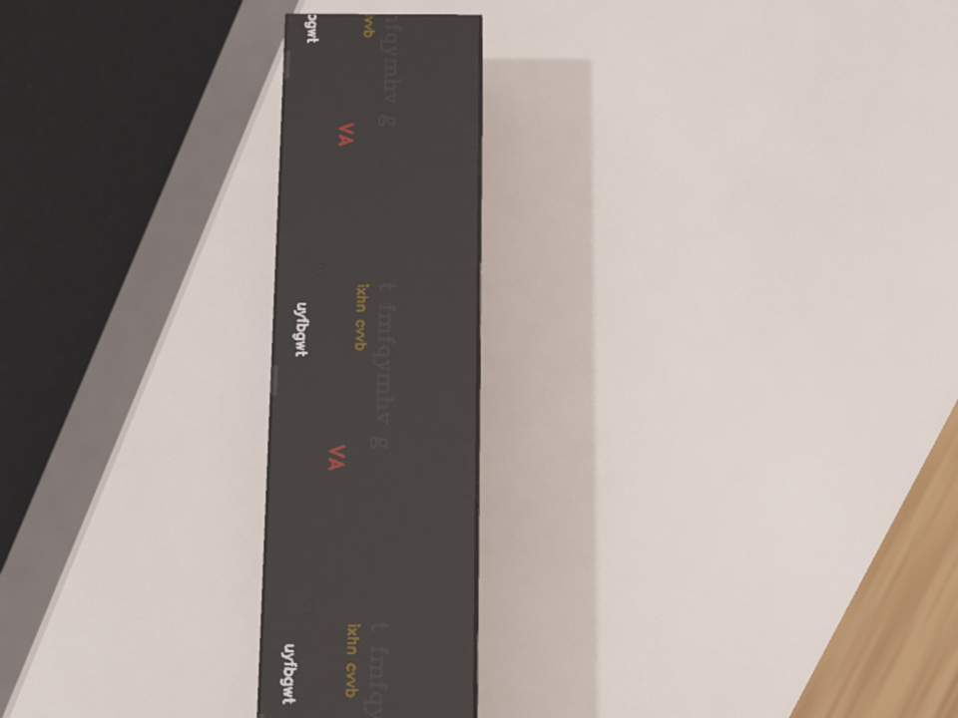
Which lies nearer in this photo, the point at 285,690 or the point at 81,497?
the point at 285,690

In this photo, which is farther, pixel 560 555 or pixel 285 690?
pixel 560 555

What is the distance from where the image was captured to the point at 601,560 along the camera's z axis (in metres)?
0.379

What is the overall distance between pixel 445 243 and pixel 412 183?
0.015 m

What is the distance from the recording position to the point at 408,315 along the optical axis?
0.355m

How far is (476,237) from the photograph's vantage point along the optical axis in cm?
35.9

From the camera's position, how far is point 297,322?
0.354m

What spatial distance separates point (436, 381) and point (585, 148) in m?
0.083

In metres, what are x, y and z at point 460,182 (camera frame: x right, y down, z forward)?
(-0.004, -0.037, 0.362)

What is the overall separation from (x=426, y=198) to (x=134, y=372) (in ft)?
2.659

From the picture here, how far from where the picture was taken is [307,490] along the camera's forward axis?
1.132 feet

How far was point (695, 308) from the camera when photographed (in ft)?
1.293

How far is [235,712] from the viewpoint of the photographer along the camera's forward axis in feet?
1.218

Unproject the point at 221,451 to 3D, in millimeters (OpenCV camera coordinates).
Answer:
(-57, 20, 386)

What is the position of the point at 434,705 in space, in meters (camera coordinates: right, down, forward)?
(-0.009, 0.066, 0.334)

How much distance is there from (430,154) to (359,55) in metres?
0.027

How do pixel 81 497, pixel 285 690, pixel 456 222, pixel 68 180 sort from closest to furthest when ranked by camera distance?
pixel 285 690, pixel 456 222, pixel 68 180, pixel 81 497

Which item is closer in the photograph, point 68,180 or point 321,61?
point 321,61

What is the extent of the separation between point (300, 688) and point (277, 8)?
3.059 ft

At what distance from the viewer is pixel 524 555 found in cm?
38.0

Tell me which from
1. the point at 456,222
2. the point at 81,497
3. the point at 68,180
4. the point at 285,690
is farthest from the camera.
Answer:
the point at 81,497

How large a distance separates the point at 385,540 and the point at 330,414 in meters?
0.028

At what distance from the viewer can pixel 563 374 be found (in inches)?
15.36
